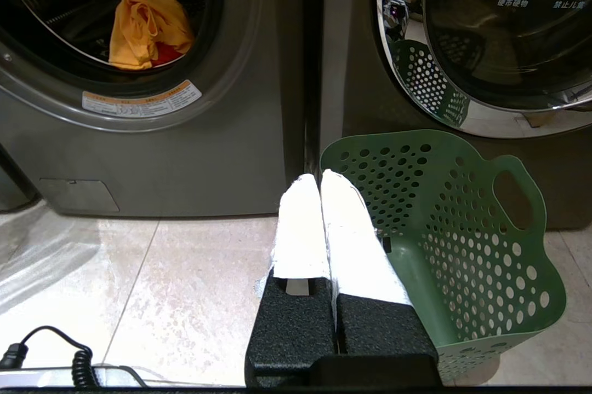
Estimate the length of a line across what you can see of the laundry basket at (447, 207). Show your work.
Physical span ≈ 39.1 cm
Endpoints: (402, 131), (525, 340)
Apparent span = √((525 − 402)² + (340 − 131)²) = 243 px
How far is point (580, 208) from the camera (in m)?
0.83
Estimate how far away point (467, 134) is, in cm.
66.2
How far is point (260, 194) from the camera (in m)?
0.89
